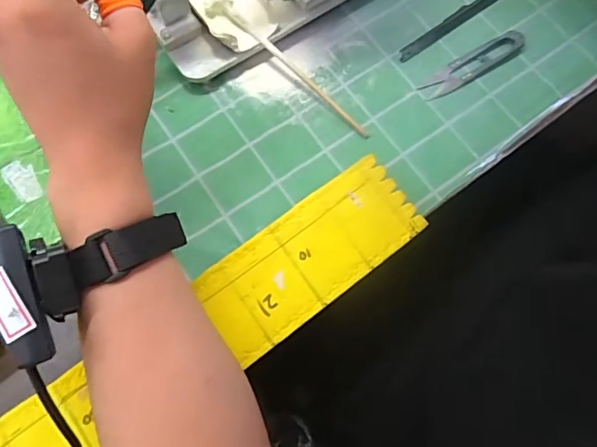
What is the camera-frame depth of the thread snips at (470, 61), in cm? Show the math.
Edges: (419, 90), (522, 33)
Real size parallel to the image plane ≈ 10.0 cm
Size in the image = √((522 - 419)² + (90 - 33)²) = 118 px
Focal length ≈ 490 px
Distance = focal length × real size / size in the image = 490 × 10.0 / 118 = 41.5 cm
